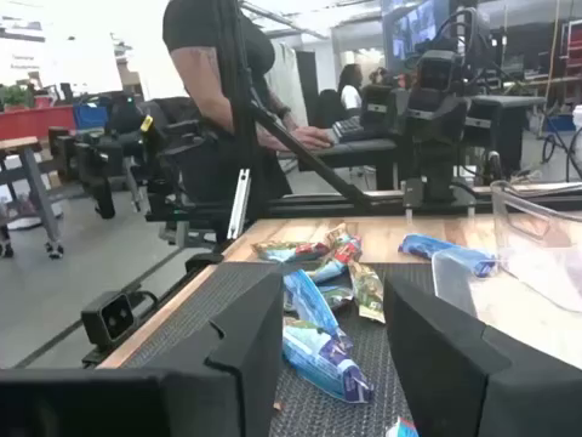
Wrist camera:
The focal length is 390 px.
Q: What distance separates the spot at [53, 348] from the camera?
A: 80.8 inches
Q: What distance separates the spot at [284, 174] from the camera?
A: 36.7 inches
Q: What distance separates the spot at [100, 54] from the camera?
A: 185.9 inches
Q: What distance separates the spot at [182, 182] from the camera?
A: 37.4 inches
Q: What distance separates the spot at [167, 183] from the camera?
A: 36.9 inches
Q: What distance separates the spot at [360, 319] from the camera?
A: 17.4 inches
